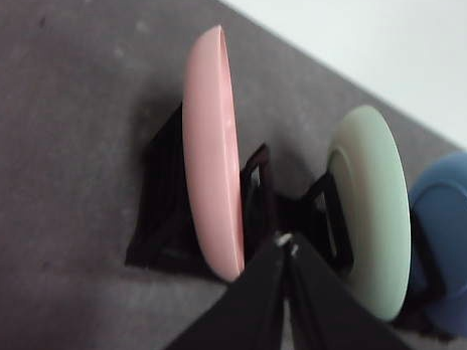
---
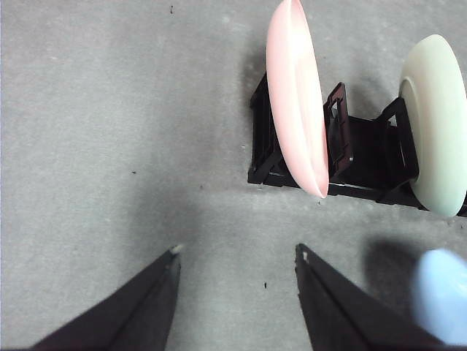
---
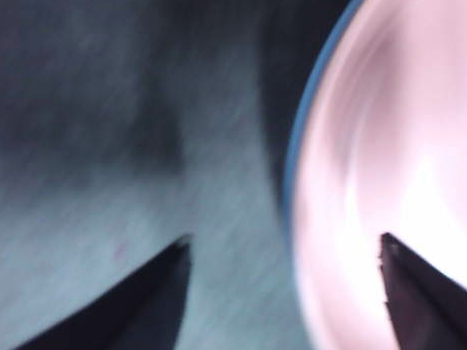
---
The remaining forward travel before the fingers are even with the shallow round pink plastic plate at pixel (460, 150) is 54 millimetres.
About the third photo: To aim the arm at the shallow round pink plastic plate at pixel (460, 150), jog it 64 millimetres to the right and 7 millimetres up.
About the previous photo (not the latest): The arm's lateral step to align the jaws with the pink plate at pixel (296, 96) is 42 millimetres to the right.
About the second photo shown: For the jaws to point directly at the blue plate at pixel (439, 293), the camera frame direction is down.
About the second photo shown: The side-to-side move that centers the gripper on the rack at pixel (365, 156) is 163 millimetres to the right.
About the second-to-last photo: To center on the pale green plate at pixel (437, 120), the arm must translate right.
